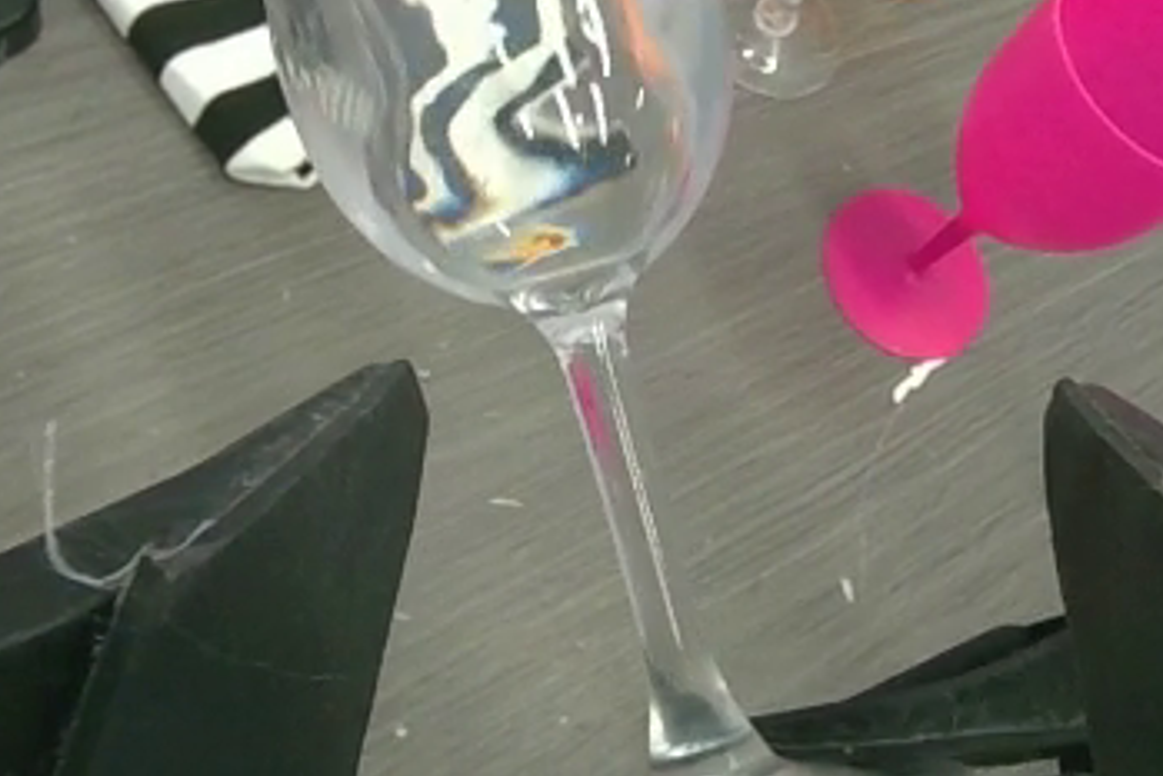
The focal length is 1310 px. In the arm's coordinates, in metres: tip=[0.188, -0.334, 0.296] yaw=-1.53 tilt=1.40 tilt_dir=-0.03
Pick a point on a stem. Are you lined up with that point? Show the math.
Stem: at (694, 717)
Going straight down, the gripper lands at: (610, 513)
Offset right in the image ≈ 0.016 m
Offset up in the image ≈ -0.026 m
Image right, in the arm's axes = (cos(yaw), sin(yaw)) = (cos(-1.53), sin(-1.53)) = (0.041, -0.999)
Image up, in the arm's axes = (-sin(yaw), cos(yaw)) = (0.999, 0.041)
Move = offset right × image right + offset up × image up = 0.016 × (0.041, -0.999) + (-0.026) × (0.999, 0.041) = (-0.025, -0.017) m
Goal = tip + move = (0.188, -0.334) + (-0.025, -0.017) = (0.163, -0.351) m
Length of the move = √((-0.025)² + (-0.017)²) = 0.030 m
Lined up (within 0.02 m)? 0.030 ≥ 0.02, so no
